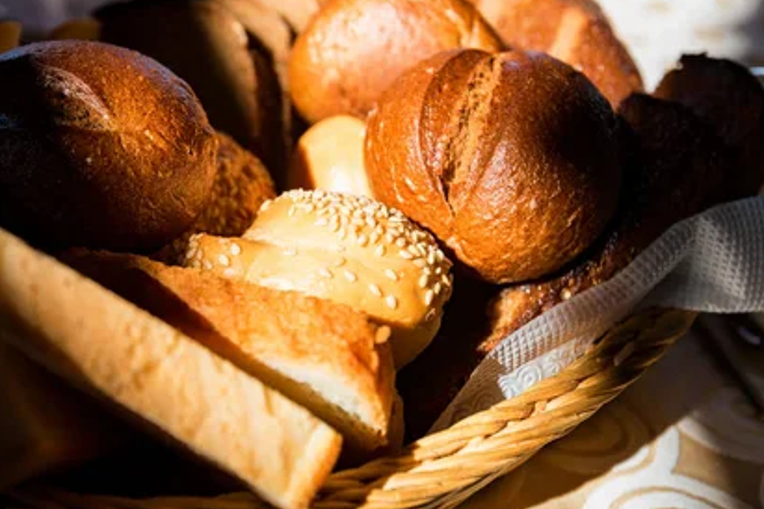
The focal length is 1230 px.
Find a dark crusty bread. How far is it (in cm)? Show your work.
Position in the image: (270, 337)
Endpoints: (73, 251), (389, 400)
Span in the image = √((389 - 73)² + (400 - 251)²) = 349 px
Physical span ≈ 9.2 cm
Distance from the camera = focal length × physical span / span in the image = 1230 × 9.2 / 349 = 32.4 cm
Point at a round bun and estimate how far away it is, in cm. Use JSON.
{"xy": [79, 149], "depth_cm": 35.5}
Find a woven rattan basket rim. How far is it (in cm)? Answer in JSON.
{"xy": [359, 483], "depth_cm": 31.2}
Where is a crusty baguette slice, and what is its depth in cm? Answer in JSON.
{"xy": [144, 368], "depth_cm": 29.7}
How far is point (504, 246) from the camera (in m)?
0.383
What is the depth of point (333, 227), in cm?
36.6
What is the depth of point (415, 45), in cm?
44.7
